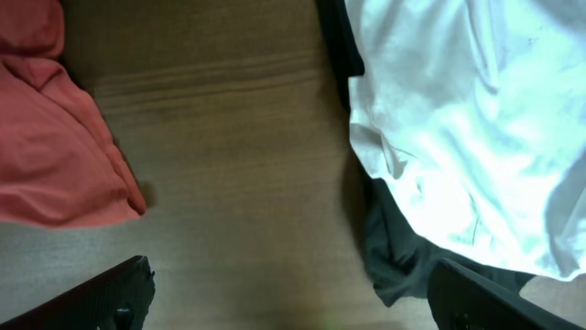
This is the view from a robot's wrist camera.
the fabric seen at column 68, row 184 side relative to gripper (left/right):
Left.
the fabric seen at column 68, row 184 ahead of fingertips along the gripper's axis:
20 cm.
